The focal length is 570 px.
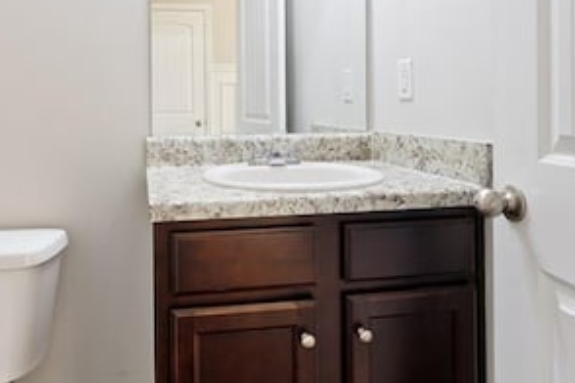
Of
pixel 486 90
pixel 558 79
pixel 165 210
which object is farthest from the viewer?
pixel 486 90

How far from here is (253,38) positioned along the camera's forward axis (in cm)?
177

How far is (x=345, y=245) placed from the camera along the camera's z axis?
4.10 feet

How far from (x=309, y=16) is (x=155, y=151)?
68 cm

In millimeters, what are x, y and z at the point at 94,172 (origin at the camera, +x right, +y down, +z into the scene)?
(-588, -59, 1670)

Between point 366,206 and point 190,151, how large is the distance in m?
0.69

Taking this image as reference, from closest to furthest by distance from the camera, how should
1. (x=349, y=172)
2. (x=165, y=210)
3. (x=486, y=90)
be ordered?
1. (x=165, y=210)
2. (x=486, y=90)
3. (x=349, y=172)

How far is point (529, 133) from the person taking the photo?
0.86 meters

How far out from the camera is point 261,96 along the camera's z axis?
1.80 metres

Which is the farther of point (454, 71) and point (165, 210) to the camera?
point (454, 71)

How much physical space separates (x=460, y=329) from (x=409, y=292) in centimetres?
14

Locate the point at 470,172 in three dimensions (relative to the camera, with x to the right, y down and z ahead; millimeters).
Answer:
(424, -53, 1399)

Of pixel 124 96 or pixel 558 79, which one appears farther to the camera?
pixel 124 96

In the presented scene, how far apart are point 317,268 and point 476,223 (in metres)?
0.38

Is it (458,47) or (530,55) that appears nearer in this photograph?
(530,55)

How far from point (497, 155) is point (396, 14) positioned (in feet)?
2.81

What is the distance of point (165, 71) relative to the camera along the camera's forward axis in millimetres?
1685

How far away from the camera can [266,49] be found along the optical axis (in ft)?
5.90

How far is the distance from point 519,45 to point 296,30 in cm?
107

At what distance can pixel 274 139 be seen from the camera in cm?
179

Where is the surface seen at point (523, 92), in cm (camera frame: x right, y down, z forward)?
(34, -15, 87)

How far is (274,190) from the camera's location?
130 centimetres

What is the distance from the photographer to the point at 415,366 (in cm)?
133
